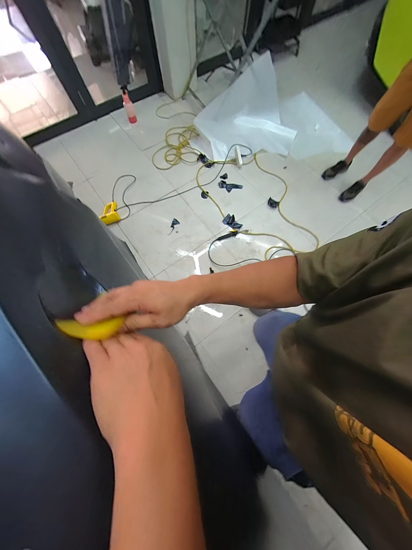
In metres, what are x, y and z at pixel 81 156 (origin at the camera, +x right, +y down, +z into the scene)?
(-1.241, -1.178, 1.778)

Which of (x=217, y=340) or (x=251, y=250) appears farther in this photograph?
(x=251, y=250)

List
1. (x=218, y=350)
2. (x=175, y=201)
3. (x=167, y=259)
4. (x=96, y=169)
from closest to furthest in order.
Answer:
(x=218, y=350) < (x=167, y=259) < (x=175, y=201) < (x=96, y=169)

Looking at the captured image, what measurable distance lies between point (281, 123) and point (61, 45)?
206.2 cm

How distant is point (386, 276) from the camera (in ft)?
0.673

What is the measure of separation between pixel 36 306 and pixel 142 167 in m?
2.011

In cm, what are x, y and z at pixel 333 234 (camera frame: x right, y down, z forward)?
(122.3, -39.2, 170.8)

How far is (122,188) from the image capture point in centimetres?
164.0

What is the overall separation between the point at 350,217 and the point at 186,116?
205.1 cm

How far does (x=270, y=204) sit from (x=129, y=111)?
1833 millimetres

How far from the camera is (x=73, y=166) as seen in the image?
1.749m

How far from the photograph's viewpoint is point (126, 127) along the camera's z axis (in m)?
1.965

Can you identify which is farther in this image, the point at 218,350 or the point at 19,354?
the point at 218,350

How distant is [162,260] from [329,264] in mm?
1297

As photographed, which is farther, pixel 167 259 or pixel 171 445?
pixel 167 259

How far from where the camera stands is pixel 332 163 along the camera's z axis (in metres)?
1.816

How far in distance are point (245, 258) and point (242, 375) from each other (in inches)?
34.09

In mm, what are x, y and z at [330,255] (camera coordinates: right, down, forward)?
(192, -31, 275)

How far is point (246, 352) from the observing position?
4.096 feet

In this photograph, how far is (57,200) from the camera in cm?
36.7

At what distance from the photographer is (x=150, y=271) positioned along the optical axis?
1.412 m

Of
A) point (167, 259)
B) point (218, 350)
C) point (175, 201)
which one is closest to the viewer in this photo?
point (218, 350)

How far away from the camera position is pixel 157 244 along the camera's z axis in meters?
1.510
